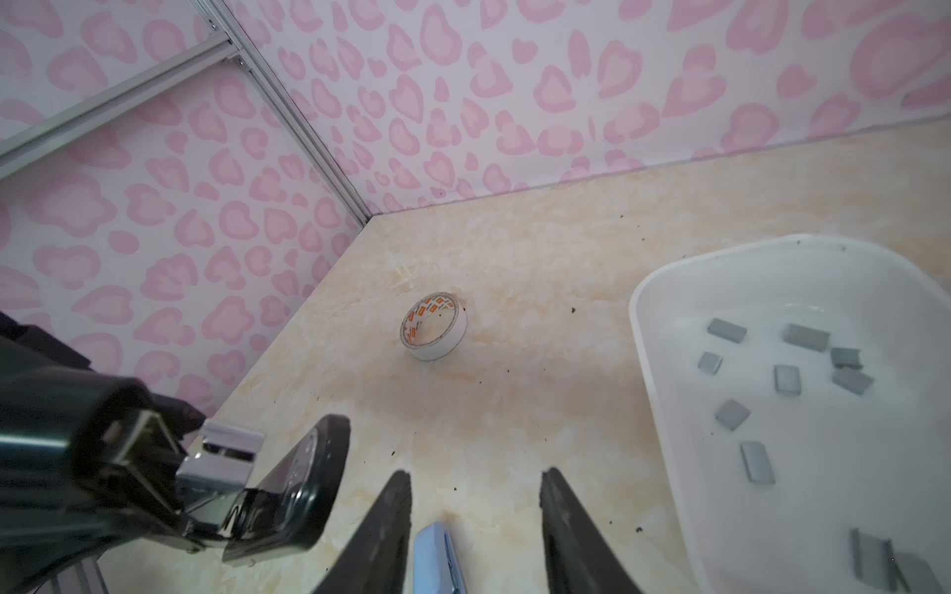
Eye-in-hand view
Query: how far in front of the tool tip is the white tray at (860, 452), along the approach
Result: About 0.081 m
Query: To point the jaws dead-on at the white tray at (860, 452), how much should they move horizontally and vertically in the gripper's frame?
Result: 0.245 m right / 0.088 m down
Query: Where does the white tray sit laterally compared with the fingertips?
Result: 0.245 m right
